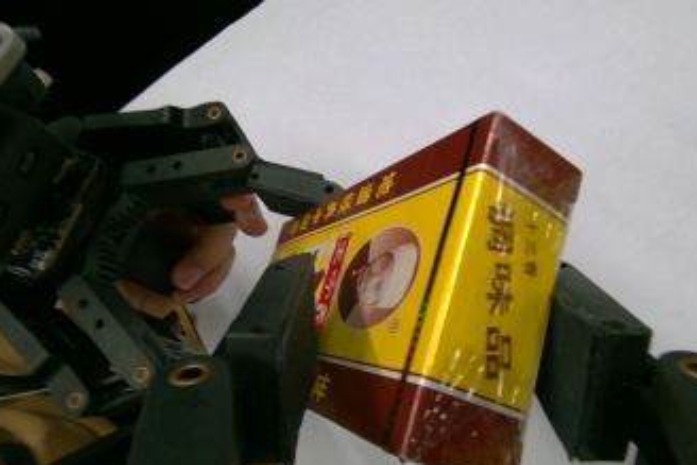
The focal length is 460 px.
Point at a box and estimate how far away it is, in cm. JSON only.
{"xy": [434, 240], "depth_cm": 7.8}
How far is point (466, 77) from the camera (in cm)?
34.8
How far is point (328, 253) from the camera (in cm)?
13.2
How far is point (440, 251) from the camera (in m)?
0.076
